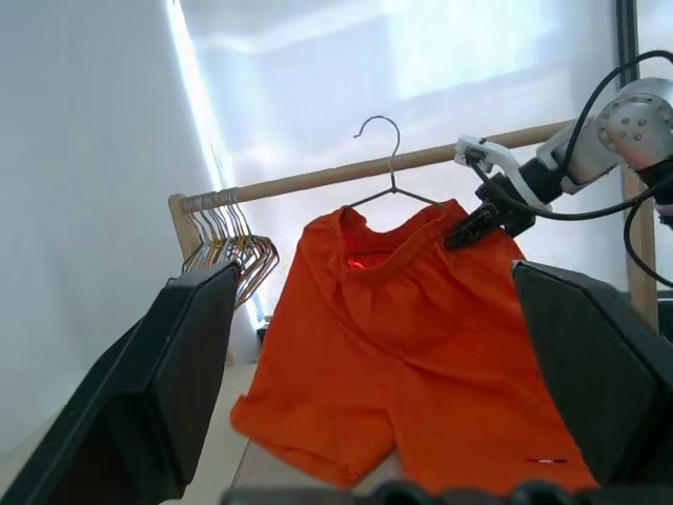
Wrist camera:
1. Verify: the spot at (611, 27) has smaller depth from the camera than the rail at (347, 177). Answer in JSON.
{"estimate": false}
2. What's the depth of the spot at (163, 424) in this frame (centimetres)? Answer in JSON.
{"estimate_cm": 6.5}
3. Does the gap between the lens and the spot at (636, 169) exceed 80 centimetres? Answer in JSON.
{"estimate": false}
4. Give me the range from the camera to the spot at (250, 198). Measure in centimetres. Answer in JSON.
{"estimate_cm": 71.5}
5. what depth is the spot at (49, 239) at
Measure in centimetres. Answer in JSON.
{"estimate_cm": 72.8}
6. The spot at (613, 485) or the spot at (392, 163), which one's closer? Answer in JSON.
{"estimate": "spot at (613, 485)"}
